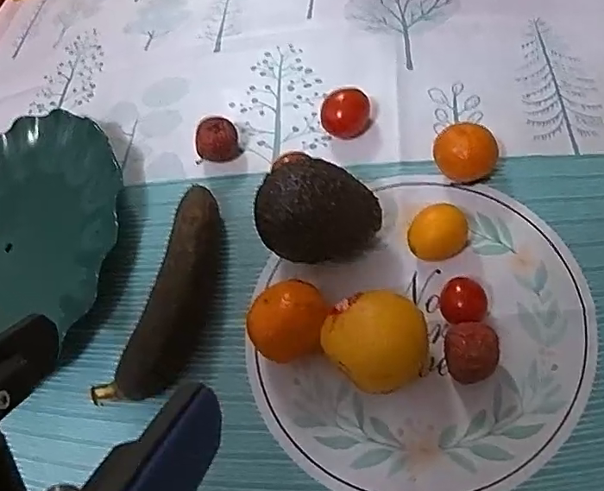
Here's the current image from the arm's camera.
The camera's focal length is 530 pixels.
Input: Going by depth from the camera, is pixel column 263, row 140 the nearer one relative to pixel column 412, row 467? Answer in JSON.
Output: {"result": false}
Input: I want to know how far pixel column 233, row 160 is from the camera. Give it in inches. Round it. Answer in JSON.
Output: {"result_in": 14}
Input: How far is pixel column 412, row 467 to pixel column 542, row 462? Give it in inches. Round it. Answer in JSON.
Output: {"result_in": 3}
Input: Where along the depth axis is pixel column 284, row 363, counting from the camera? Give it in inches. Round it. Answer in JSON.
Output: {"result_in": 12}
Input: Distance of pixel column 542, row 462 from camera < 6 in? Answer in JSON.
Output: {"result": false}
